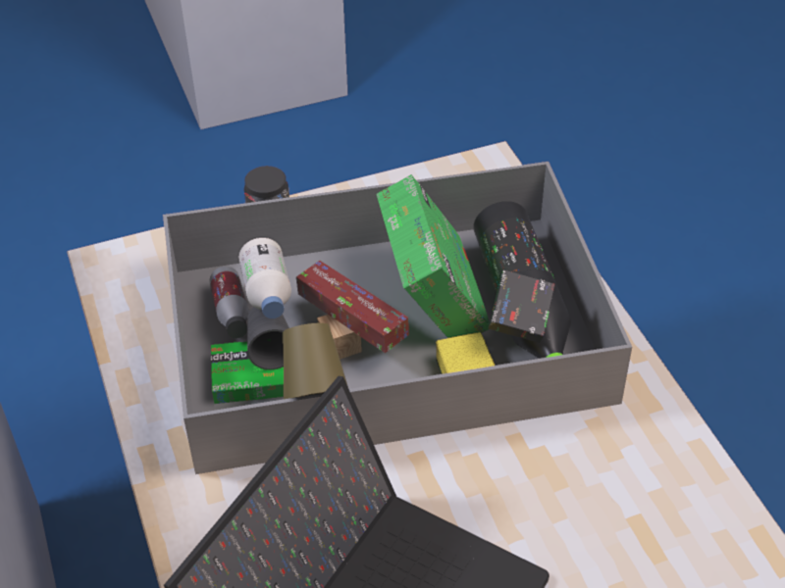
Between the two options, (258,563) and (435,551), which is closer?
(258,563)

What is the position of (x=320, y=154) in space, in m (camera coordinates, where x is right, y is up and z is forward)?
(-0.183, 0.355, 3.130)

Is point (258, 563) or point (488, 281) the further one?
point (488, 281)

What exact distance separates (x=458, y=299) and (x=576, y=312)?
0.22 meters

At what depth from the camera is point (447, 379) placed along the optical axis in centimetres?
162.6

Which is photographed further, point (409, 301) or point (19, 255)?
point (19, 255)

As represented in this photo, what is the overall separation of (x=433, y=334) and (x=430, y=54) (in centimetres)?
175.9

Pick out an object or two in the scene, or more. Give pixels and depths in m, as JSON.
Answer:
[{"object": "bottle", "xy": [265, 276], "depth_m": 1.723}]

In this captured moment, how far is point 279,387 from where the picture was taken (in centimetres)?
173.6

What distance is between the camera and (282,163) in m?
3.11

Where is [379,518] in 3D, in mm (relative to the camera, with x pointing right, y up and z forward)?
(-17, -291, 1594)

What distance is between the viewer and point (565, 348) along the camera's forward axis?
1.81 meters

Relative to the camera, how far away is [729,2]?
359.9cm

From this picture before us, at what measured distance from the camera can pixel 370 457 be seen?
1.57 metres

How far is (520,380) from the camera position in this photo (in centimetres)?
165.7

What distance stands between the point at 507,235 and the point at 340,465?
50.8cm

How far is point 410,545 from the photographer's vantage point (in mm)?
1566

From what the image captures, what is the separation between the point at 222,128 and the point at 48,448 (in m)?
1.07
